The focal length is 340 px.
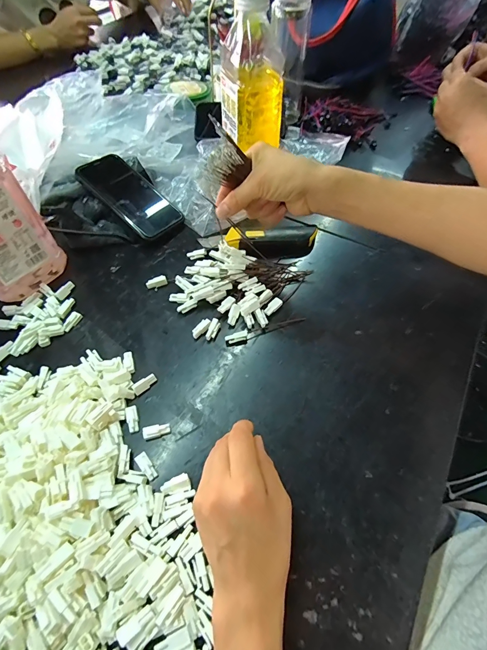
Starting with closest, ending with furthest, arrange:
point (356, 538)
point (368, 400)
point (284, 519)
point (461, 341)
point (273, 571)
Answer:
point (273, 571)
point (284, 519)
point (356, 538)
point (368, 400)
point (461, 341)

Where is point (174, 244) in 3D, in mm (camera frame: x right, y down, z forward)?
(-99, -115, 488)

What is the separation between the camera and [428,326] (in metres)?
0.393

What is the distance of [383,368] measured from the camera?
36.7cm

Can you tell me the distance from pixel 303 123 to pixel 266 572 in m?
0.689

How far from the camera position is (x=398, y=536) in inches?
11.13

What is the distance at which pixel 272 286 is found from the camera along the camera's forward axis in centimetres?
42.3

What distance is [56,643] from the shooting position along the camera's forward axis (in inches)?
9.41

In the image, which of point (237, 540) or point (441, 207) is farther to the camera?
point (441, 207)

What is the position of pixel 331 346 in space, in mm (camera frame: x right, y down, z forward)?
(98, 25, 383)

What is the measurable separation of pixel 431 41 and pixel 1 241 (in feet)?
3.294

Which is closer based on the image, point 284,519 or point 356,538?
point 284,519

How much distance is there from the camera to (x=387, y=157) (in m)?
0.621

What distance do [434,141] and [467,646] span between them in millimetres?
721

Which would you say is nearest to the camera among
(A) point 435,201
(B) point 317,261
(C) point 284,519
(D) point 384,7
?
(C) point 284,519

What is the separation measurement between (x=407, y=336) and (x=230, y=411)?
8.58 inches

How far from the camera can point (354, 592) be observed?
261mm

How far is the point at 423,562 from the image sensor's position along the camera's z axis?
27.3 centimetres

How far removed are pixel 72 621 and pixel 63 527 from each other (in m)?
0.060

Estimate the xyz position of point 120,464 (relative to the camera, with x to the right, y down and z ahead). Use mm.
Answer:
(-109, 124, 303)

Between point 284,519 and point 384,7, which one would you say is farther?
point 384,7

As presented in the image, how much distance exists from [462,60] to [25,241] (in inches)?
30.09

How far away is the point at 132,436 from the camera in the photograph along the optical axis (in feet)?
1.076
